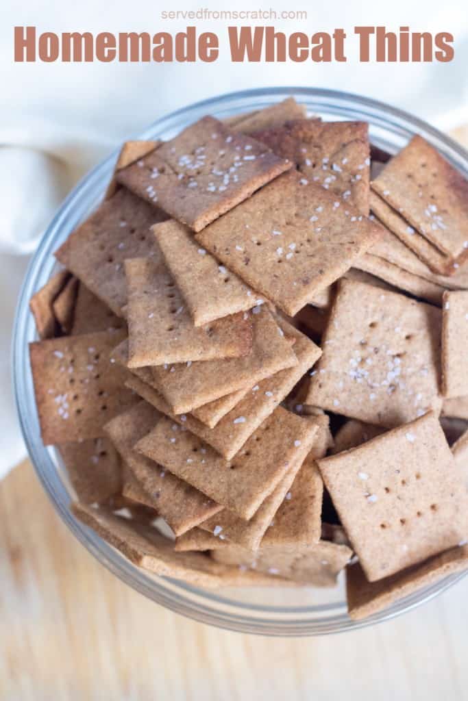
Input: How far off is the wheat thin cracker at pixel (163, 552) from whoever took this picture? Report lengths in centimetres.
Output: ~26.5 centimetres
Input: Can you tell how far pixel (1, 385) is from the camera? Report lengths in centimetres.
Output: ~30.4 centimetres
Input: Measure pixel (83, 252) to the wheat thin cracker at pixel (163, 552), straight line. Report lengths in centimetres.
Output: ~7.9 centimetres
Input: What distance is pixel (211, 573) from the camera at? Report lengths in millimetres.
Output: ~270 millimetres
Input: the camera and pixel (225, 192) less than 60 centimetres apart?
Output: yes
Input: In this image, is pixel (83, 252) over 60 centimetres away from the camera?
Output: no
